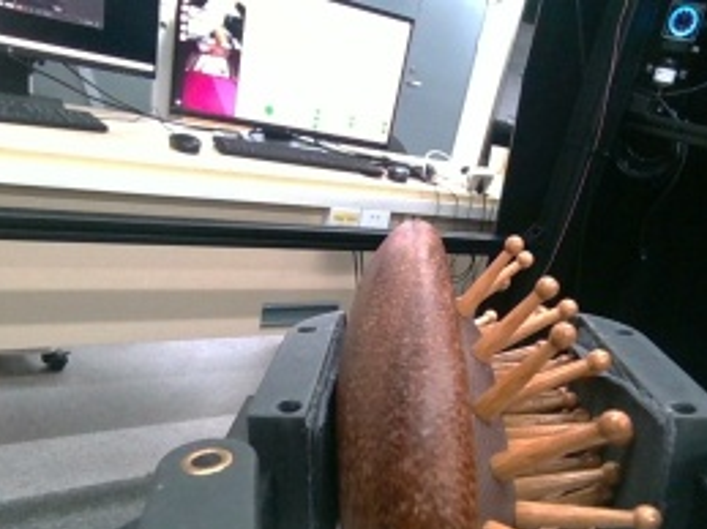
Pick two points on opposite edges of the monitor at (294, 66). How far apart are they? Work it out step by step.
True size ≈ 61.2 cm
Edges: (176, 53), (401, 79)
Size in pixels = √((401 − 176)² + (79 − 53)²) = 226 px
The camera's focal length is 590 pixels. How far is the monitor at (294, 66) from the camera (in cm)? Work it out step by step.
Depth = focal length × true size ÷ size in pixels = 590 × 61.2 ÷ 226 = 159.8 cm
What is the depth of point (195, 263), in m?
1.34
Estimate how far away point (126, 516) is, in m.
1.31
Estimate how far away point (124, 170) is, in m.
1.14
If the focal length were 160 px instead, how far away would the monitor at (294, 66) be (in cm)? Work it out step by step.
Depth = focal length × true size ÷ size in pixels = 160 × 61.2 ÷ 226 = 43.3 cm
